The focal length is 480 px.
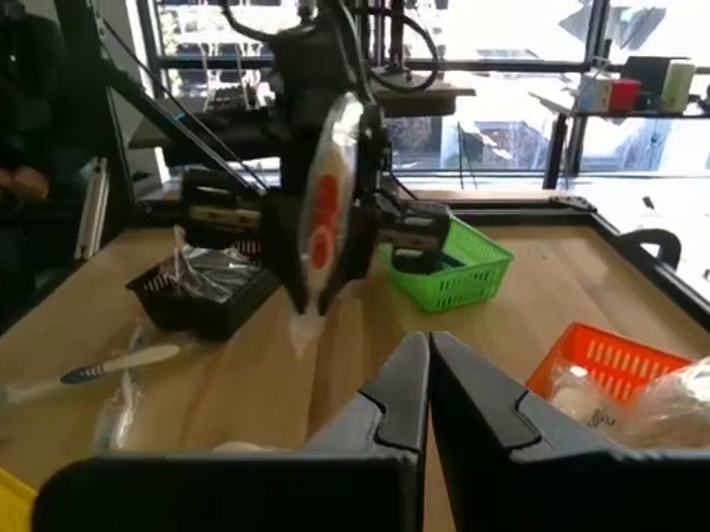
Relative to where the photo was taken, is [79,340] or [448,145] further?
[448,145]

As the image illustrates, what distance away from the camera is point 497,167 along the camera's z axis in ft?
11.391

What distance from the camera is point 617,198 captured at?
3242 millimetres

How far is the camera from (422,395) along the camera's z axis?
0.237 ft

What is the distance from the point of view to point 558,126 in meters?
2.486

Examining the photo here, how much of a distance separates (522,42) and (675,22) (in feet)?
3.422

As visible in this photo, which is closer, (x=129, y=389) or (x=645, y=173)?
(x=129, y=389)

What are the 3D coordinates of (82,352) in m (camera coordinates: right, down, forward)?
(-0.255, 0.081, 0.463)

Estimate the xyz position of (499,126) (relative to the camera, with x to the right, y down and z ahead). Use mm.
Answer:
(1043, -1008, 3369)

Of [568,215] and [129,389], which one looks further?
[568,215]

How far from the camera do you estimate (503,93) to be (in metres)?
3.284

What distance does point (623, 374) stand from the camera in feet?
1.227

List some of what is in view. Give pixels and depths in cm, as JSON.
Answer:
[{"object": "toothbrush", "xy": [324, 200], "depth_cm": 22.2}]

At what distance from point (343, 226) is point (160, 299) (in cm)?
29.4

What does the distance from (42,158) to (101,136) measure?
89.3 centimetres

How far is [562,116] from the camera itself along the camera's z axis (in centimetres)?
243.4

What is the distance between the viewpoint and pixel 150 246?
68.4 centimetres

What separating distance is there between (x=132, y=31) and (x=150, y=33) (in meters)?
0.162
